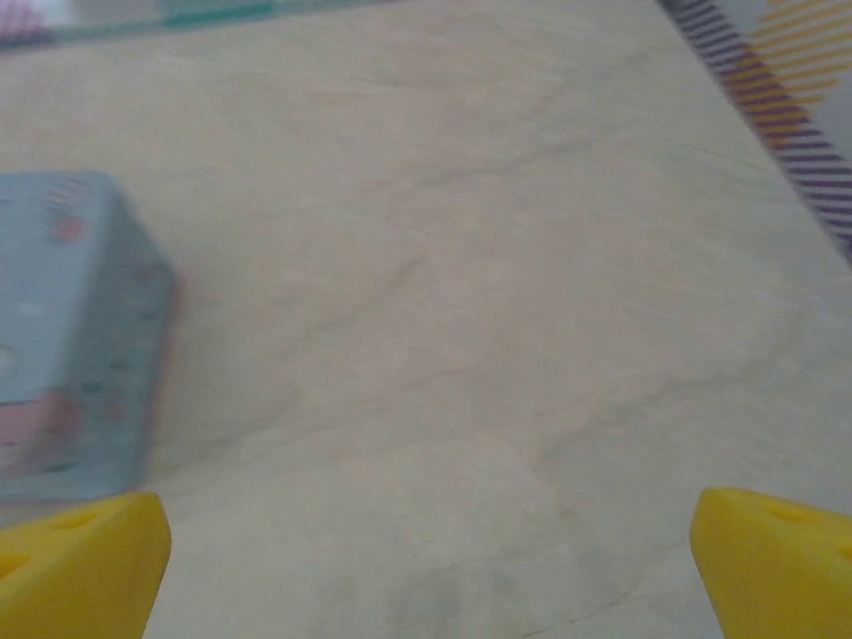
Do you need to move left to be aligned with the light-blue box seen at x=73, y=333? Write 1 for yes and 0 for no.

1

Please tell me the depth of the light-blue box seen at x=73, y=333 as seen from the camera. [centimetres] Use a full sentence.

Seen from the camera, the light-blue box seen at x=73, y=333 lies at a depth of 19.4 centimetres.

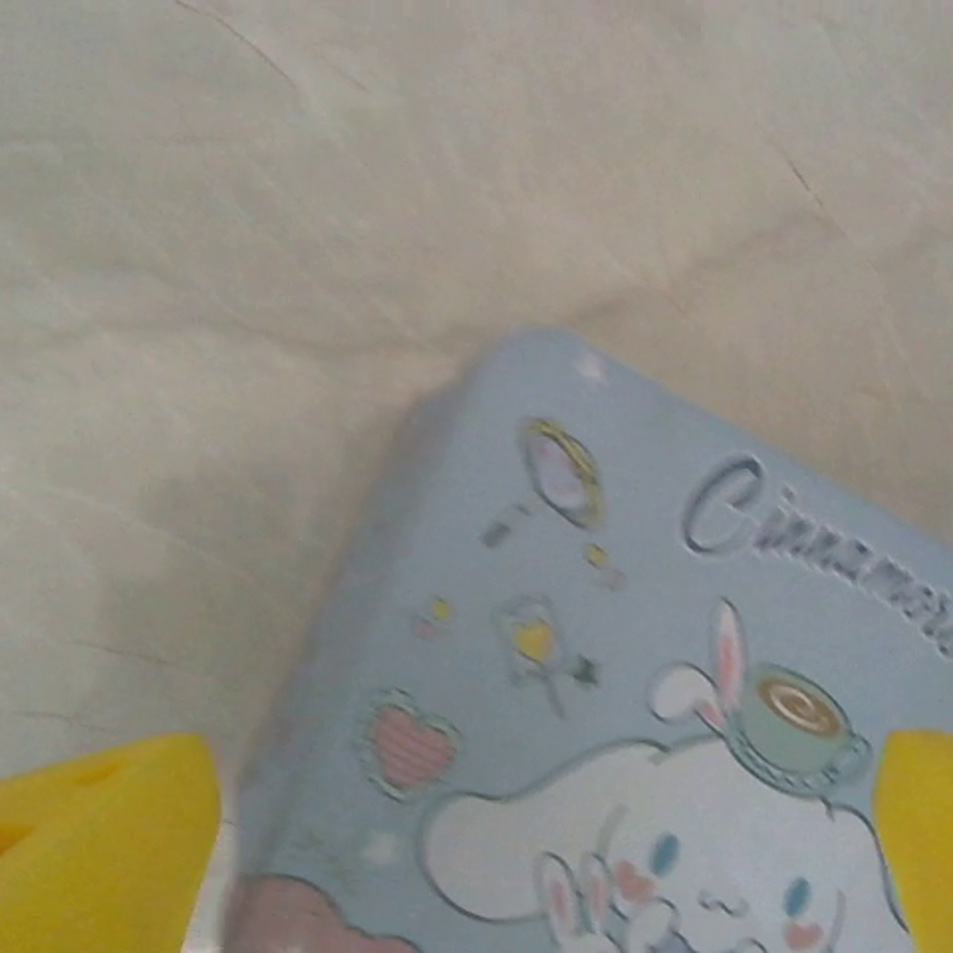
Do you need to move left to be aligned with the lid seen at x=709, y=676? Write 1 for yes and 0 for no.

0

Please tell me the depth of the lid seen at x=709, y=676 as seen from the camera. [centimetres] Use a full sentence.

Seen from the camera, the lid seen at x=709, y=676 lies at a depth of 15.5 centimetres.

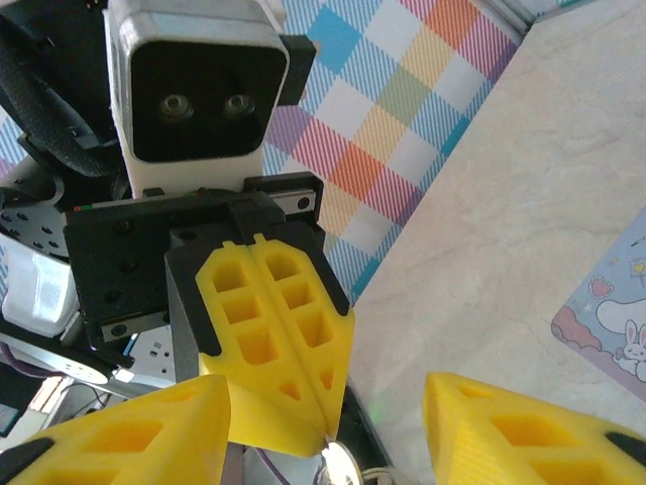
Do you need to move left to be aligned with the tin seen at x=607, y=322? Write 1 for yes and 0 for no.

0

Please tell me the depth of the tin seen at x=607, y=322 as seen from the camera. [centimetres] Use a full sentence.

Seen from the camera, the tin seen at x=607, y=322 lies at a depth of 28.0 centimetres.

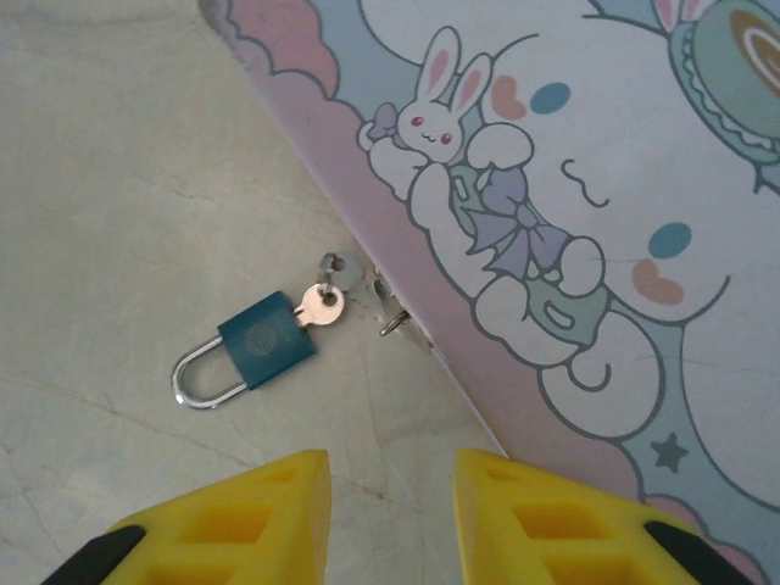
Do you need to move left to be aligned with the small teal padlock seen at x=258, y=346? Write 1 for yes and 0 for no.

1

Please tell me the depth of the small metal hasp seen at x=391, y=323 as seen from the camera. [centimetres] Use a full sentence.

Seen from the camera, the small metal hasp seen at x=391, y=323 lies at a depth of 16.0 centimetres.

